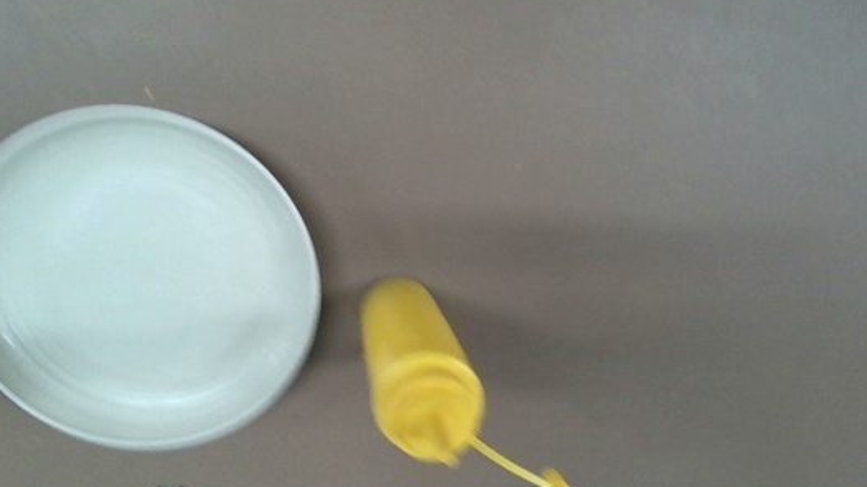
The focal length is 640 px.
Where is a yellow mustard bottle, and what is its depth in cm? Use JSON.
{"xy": [418, 370], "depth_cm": 28.0}
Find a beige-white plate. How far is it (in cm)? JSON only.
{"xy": [131, 277], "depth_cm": 37.7}
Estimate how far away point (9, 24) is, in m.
0.339
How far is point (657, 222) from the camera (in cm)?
41.8
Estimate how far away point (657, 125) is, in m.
0.402
